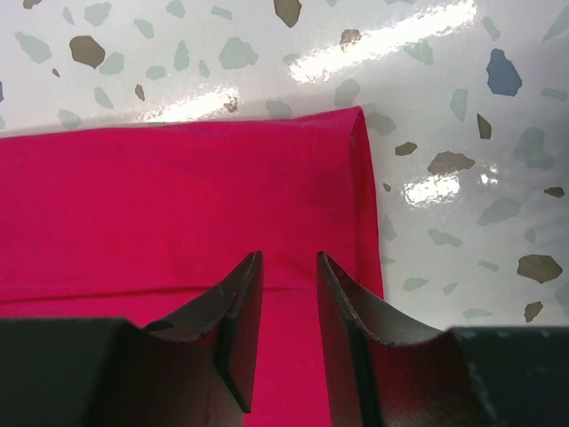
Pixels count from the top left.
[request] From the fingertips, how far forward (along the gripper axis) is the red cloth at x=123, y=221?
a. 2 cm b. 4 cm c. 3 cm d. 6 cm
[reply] d
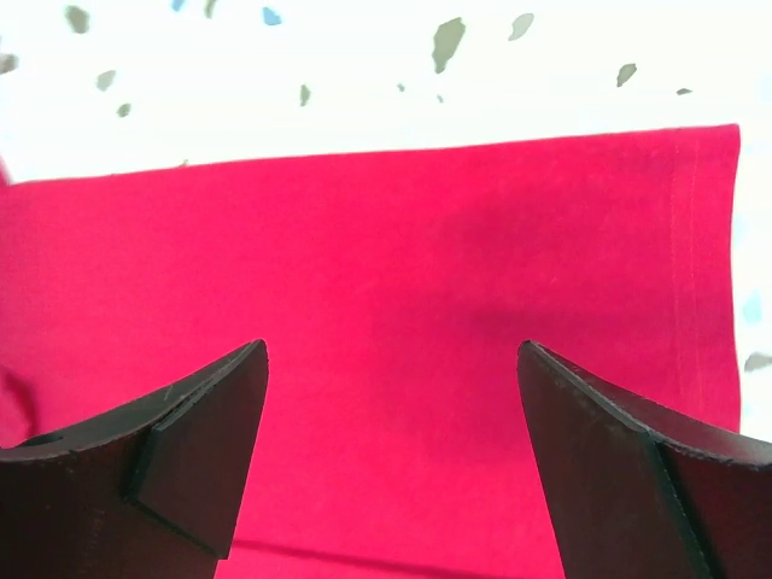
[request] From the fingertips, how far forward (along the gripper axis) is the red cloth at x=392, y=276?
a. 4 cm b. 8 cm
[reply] b
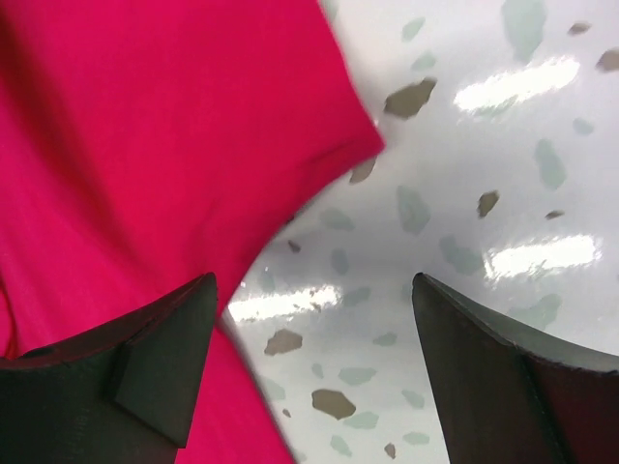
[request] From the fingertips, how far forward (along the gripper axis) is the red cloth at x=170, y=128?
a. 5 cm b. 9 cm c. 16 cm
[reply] a
